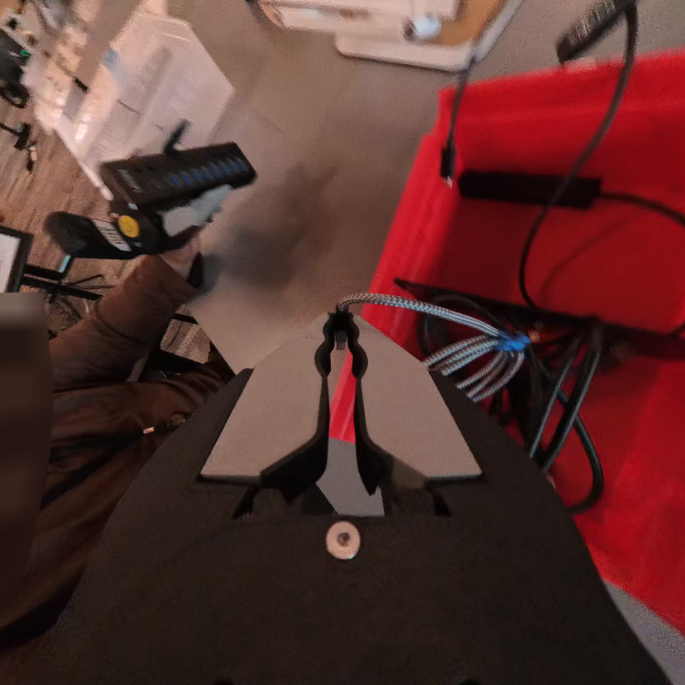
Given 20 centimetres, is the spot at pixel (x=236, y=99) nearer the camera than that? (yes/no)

no

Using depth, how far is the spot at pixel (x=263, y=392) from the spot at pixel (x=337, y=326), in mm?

approx. 60 millimetres

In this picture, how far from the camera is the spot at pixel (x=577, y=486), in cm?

approx. 22.6 centimetres

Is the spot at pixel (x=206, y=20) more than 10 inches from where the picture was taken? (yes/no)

yes

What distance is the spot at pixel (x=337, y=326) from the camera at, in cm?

approx. 13.7 centimetres

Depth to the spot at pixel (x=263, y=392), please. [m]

approx. 0.086 metres

